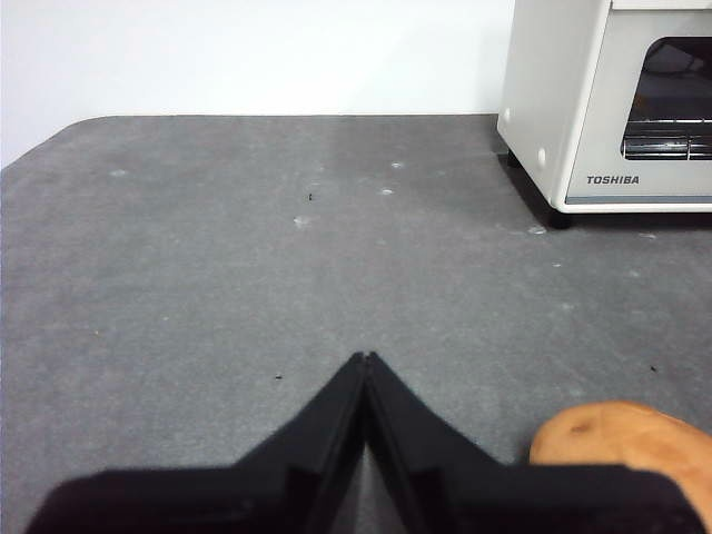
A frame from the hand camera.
Operator: what's the in-plane offset to the oven @ [556, 100] from the tool tip's line
Roughly is fine.
Robot: 15 cm right, 5 cm up
Operator: How far ahead, along the approach direction, is the oven @ [556, 100] from the gripper fingers? Roughly is fine.
Robot: approximately 32 cm
